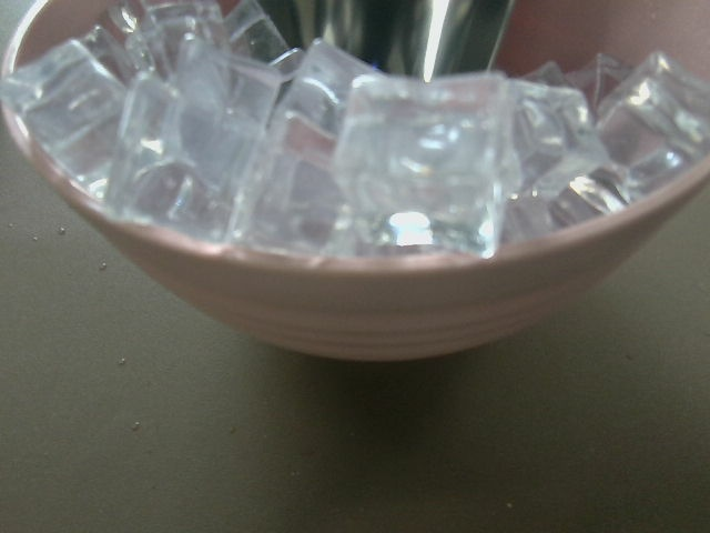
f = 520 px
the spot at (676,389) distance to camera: 188 millimeters
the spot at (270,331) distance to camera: 123 millimeters
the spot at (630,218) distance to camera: 85 millimeters
